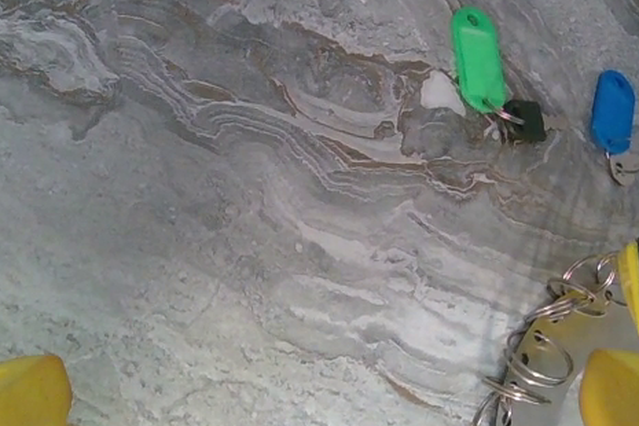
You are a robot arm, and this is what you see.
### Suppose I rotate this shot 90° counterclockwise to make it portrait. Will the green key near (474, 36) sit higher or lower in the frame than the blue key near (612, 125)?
lower

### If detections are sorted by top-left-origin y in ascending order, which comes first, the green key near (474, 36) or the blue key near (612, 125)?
the green key

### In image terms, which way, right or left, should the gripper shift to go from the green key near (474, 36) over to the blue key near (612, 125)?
right

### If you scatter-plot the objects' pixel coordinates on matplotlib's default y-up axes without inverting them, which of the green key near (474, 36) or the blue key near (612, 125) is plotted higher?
the blue key

